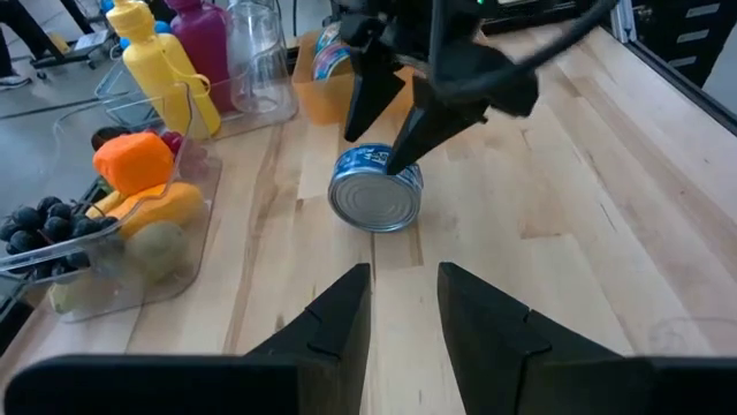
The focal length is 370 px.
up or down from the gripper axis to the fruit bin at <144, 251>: down
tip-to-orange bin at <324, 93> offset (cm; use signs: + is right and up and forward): -7, 3, 41
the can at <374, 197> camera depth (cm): 33
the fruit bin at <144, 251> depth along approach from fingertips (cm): 20
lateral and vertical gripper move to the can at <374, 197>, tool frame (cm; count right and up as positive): -1, -4
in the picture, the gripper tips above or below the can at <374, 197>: below
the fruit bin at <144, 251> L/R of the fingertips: left
